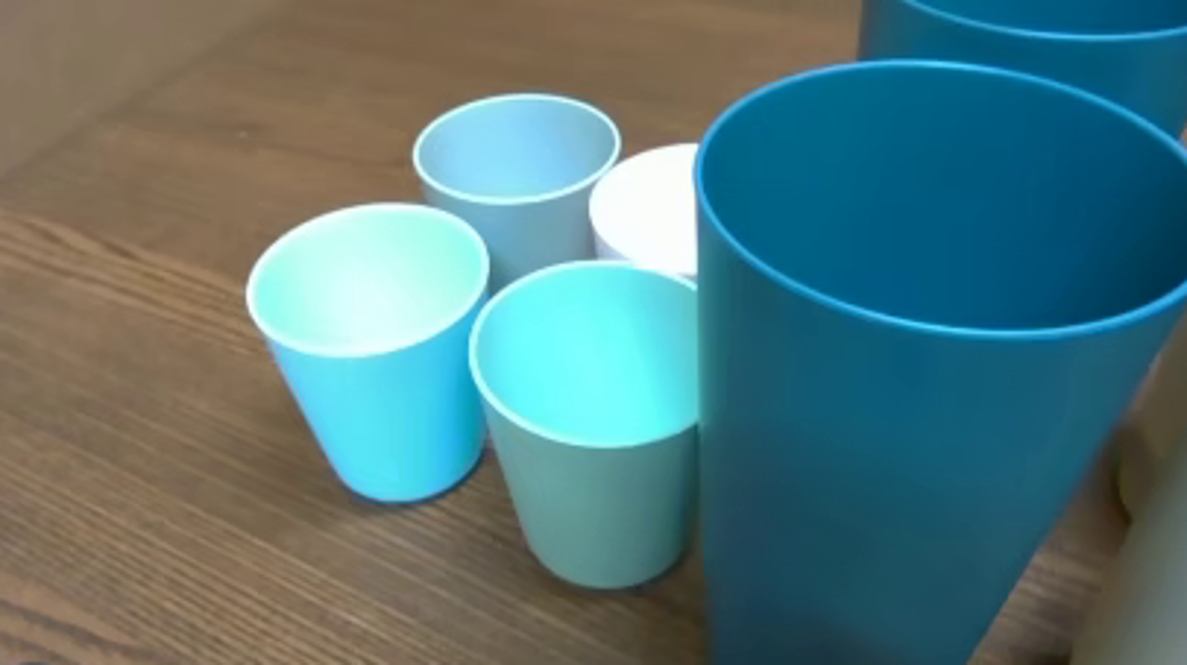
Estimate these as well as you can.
### The light blue cup @ (367, 285) length?
Roughly 10.0 cm

